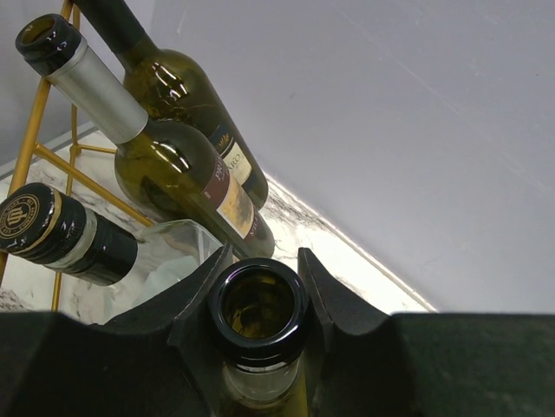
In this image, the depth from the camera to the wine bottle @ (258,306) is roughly 12.0 cm.
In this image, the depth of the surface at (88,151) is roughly 40.2 cm.
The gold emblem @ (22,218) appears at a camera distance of 12.2 cm.
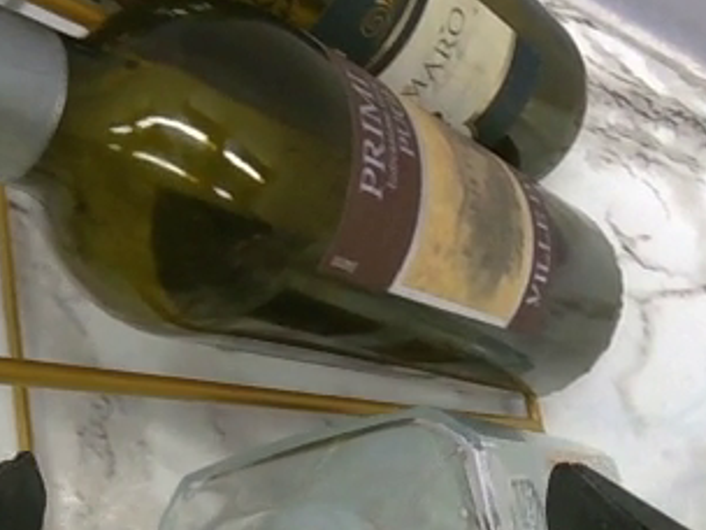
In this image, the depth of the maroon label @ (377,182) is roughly 19.5 cm.
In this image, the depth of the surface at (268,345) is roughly 20.9 cm.
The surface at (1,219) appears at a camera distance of 35.1 cm.
